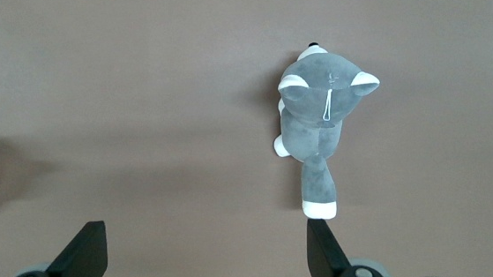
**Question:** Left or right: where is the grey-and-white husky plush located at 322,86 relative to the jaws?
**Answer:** Pretty sure it's right.

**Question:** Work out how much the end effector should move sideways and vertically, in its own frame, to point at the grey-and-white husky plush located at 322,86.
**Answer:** Shift 14.1 centimetres to the right and 4.5 centimetres up.

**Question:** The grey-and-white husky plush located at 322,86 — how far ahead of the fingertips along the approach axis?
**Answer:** Around 31.2 centimetres to go.

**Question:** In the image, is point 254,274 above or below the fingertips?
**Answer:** In the image, point 254,274 is below the fingertips.

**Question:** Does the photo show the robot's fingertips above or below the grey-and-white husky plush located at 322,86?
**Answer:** The robot's fingertips appear below the grey-and-white husky plush located at 322,86 in the photo.

